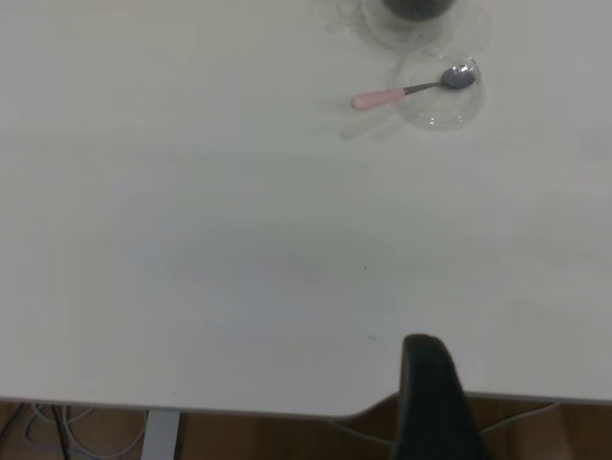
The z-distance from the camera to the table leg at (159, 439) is 1.210 m.
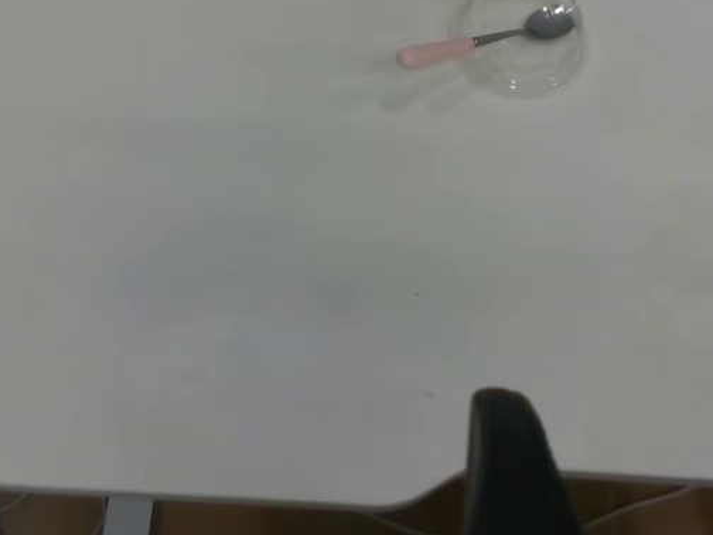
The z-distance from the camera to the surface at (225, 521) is 1.239 m.
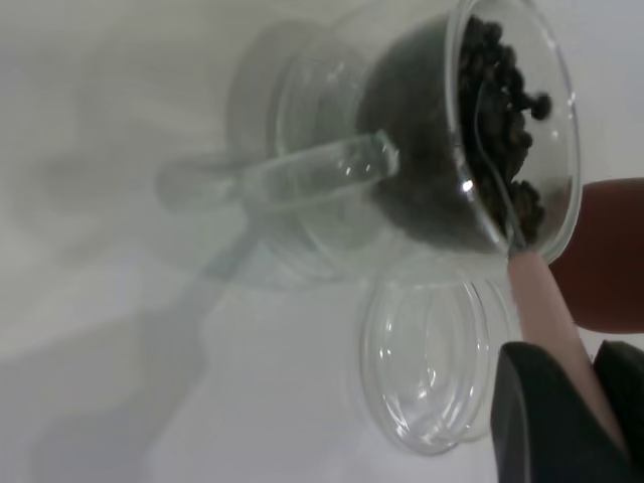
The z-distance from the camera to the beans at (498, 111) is 0.191 m.
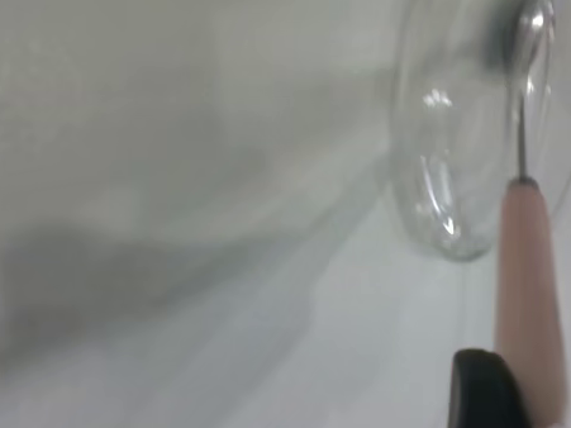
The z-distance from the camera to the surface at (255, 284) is 0.149 m.
